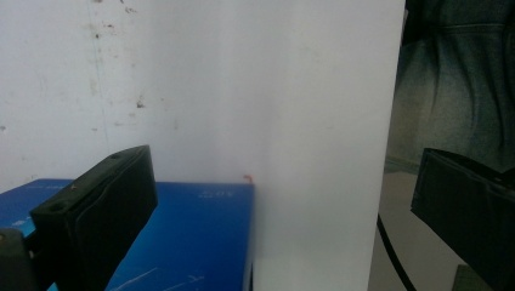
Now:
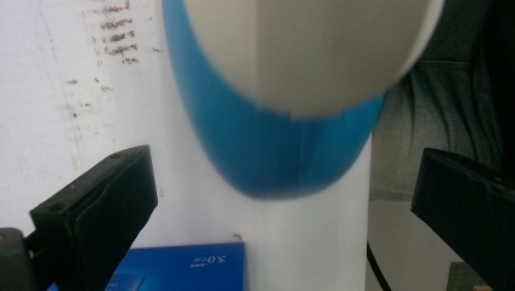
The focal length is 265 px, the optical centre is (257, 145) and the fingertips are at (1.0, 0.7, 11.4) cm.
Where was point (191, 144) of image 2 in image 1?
[209, 76]
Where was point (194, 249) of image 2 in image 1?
[203, 185]
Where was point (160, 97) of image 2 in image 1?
[183, 23]
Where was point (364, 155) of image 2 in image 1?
[384, 113]
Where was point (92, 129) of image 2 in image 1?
[113, 52]
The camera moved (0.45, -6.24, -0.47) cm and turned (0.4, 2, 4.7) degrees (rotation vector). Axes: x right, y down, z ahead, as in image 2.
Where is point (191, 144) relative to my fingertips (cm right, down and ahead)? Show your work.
In image 1: (209, 76)
Lens distortion: small
Without the rotation = (209, 76) rotated by (-0.4, -2, -4.7) degrees = (194, 82)
Parallax in y = 82 - 144 = -62 px
Pixels from centre = 82 - 145 = -63 px
Depth = (focal length * move down - pixels from centre * move ahead) / parallax = (265 * (-6.24) - (-63) * (-0.47)) / (-62) = (-1653.6 - 29.61) / (-62) = -1683.21 / (-62) = 27.1 cm
Right of the camera = (x - centre x) * depth / focal length = (191 - 257) * 27.1 / 265 = -6.7 cm
Down from the camera = (y - centre y) * depth / focal length = (144 - 145) * 27.1 / 265 = -0.1 cm
Offset = (right, down, depth) - fingertips = (-6.7, -0.1, 27.1) - (1.0, 0.7, 11.4) = (-7.7, -0.8, 15.7) cm
If I closed now, would that point be between the fingertips? no
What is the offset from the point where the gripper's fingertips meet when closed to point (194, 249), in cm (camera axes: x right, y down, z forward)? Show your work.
In image 1: (203, 185)
Lens distortion: small
Without the rotation = (203, 185) rotated by (-0.4, -2, -4.7) degrees = (197, 192)
Parallax in y = 192 - 249 = -57 px
Pixels from centre = 192 - 145 = 47 px
Depth = (focal length * move down - pixels from centre * move ahead) / parallax = (265 * (-6.24) - 47 * (-0.47)) / (-57) = (-1653.6 - (-22.09)) / (-57) = -1631.51 / (-57) = 28.6 cm
Right of the camera = (x - centre x) * depth / focal length = (194 - 257) * 28.6 / 265 = -6.8 cm
Down from the camera = (y - centre y) * depth / focal length = (249 - 145) * 28.6 / 265 = 11.2 cm
Offset = (right, down, depth) - fingertips = (-6.8, 11.2, 28.6) - (1.0, 0.7, 11.4) = (-7.8, 10.5, 17.2) cm
If I closed now, would that point be between the fingertips? no
